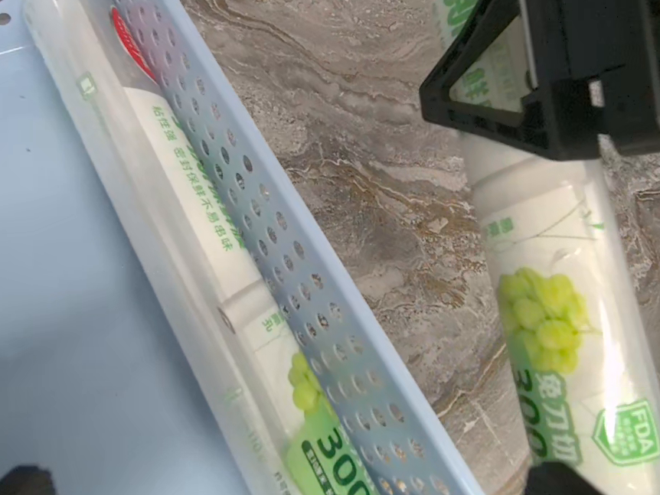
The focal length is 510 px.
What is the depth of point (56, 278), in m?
0.25
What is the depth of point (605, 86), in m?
0.14
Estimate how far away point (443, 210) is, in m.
0.33
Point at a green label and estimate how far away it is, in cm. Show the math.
Pixel: (632, 446)
Edges: (596, 443), (656, 427)
Span in the image = √((656 − 596)² + (443 − 427)²) = 62 px
Physical span ≈ 2.2 cm
Depth = focal length × physical span ÷ span in the image = 510 × 2.2 ÷ 62 = 18.1 cm
